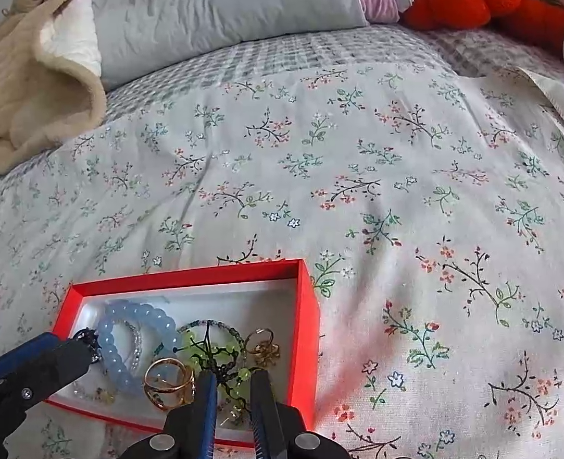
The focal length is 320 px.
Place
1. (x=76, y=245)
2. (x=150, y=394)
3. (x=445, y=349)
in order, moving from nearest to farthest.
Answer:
(x=150, y=394)
(x=445, y=349)
(x=76, y=245)

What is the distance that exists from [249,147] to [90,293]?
240mm

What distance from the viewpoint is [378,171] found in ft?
0.943

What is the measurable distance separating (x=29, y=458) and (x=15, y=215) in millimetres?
515

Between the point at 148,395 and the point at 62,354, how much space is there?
0.161 ft

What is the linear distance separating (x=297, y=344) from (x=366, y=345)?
70 millimetres

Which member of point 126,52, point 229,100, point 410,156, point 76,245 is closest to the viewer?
point 410,156

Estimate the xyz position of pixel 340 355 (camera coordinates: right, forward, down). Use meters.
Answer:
(0.037, 0.181, 0.074)

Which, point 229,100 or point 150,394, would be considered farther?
point 229,100

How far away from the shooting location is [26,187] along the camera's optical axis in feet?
1.584

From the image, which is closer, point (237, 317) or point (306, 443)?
point (306, 443)

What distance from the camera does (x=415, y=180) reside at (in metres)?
0.261

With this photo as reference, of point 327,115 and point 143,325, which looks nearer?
point 143,325

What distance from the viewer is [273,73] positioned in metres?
0.402

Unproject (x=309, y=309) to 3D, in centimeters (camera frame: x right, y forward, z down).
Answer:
(1.4, 16.1, 4.1)

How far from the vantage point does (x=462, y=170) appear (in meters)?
0.273

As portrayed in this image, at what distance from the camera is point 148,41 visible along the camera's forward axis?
1.872 ft

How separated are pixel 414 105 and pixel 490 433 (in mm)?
319

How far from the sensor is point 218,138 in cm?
38.3

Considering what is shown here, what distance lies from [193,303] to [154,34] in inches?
25.29

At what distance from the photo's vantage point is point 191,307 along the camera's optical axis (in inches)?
7.17

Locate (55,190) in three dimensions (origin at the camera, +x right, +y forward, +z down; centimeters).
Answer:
(-38.3, 45.8, -8.9)

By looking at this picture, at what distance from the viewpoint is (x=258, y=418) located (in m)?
0.082
